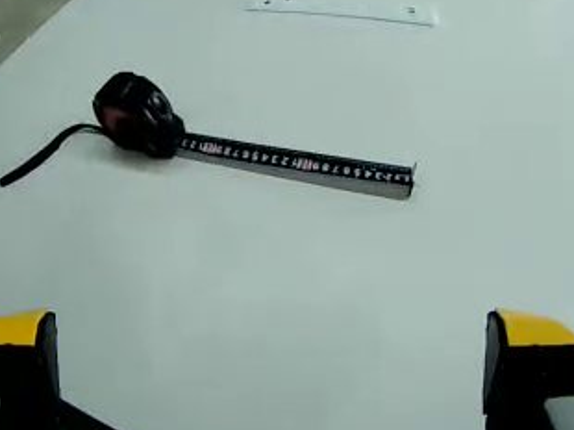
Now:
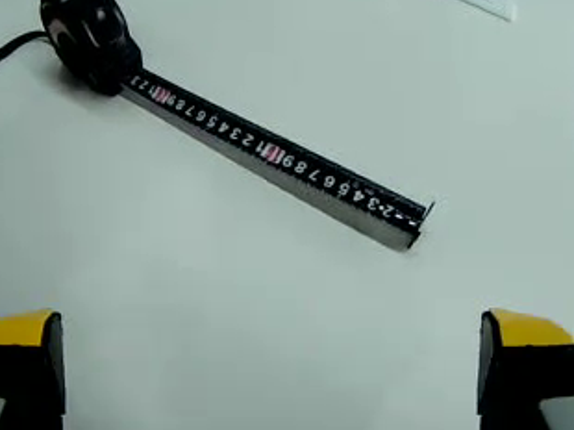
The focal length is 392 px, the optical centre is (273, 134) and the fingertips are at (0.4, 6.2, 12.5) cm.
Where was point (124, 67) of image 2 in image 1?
[175, 135]
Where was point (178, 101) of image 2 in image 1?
[225, 148]
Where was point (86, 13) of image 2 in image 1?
[144, 102]
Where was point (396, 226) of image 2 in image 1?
[397, 184]
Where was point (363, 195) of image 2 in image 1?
[370, 172]
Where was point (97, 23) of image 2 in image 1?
[153, 107]
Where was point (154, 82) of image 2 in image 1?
[201, 140]
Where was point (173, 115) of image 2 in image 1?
[223, 159]
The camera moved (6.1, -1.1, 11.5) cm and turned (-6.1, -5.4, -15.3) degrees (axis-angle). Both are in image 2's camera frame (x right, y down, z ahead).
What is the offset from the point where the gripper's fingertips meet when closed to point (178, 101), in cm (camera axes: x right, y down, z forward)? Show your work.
Match in image 1: (225, 148)
Lens distortion: small
Without the rotation = (225, 148) rotated by (6.1, 5.4, 15.3) degrees = (265, 98)
Parallax in x = 265 − 178 = 87 px
Pixels from centre = 265 − 273 = -8 px
Depth = (focal length × move right − pixels from centre × move ahead) ÷ parallax = (392 × 6.1 − (-8) × 11.5) ÷ 87 = (2391.2 − (-92)) ÷ 87 = 2483.2 ÷ 87 = 28.5 cm
Right of the camera ≈ -7.1 cm
Down from the camera ≈ -2.5 cm
From the fingertips = (right, down, depth) − fingertips = (-7.1, -2.5, 28.5) − (0.4, 6.2, 12.5) = (-7.5, -8.7, 16.0) cm
Would closing now pinch that exact spot? no
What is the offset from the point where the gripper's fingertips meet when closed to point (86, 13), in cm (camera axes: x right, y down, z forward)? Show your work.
Match in image 1: (144, 102)
Lens distortion: too large to triangulate
Depth ≈ 25.2 cm
Right of the camera ≈ -13.6 cm
Down from the camera ≈ -8.8 cm
From the fingertips = (right, down, depth) − fingertips = (-13.6, -8.8, 25.2) − (0.4, 6.2, 12.5) = (-14.0, -15.0, 12.7) cm
Would closing now pinch that exact spot? no
